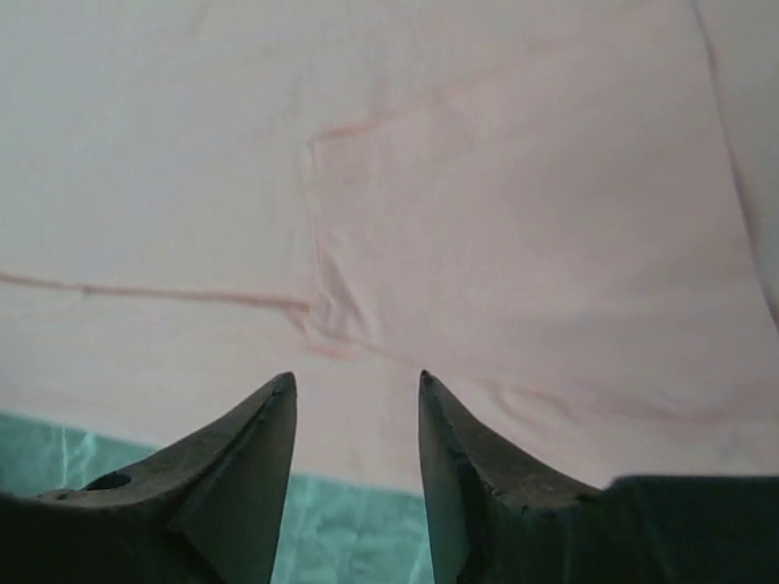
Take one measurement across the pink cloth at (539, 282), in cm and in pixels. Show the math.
Actual span ~ 19.5 cm
Endpoints: (336, 336), (743, 229)
Span in pixels = sqrt((743 - 336)**2 + (336 - 229)**2) = 421 px
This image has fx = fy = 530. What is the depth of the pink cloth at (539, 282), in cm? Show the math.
Depth = focal length * actual span / span in pixels = 530 * 19.5 / 421 = 24.5 cm
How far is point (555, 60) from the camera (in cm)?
22.9
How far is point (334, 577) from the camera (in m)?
0.328
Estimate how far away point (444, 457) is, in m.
0.091
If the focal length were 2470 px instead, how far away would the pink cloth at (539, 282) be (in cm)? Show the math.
Depth = focal length * actual span / span in pixels = 2470 * 19.5 / 421 = 114.4 cm
